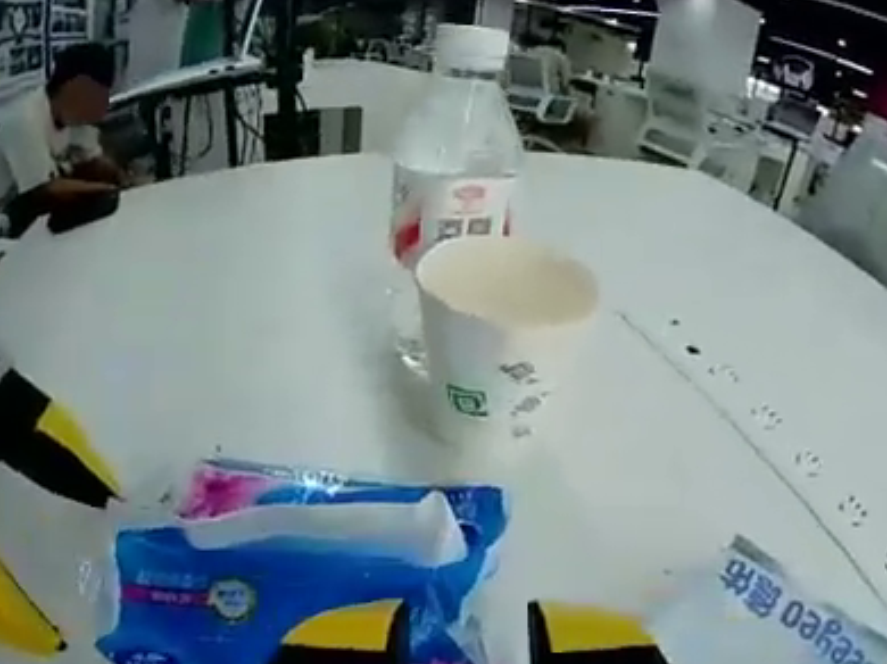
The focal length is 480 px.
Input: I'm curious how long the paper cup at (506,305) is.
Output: 9.3 centimeters.
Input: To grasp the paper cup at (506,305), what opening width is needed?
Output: 6.2 centimeters.
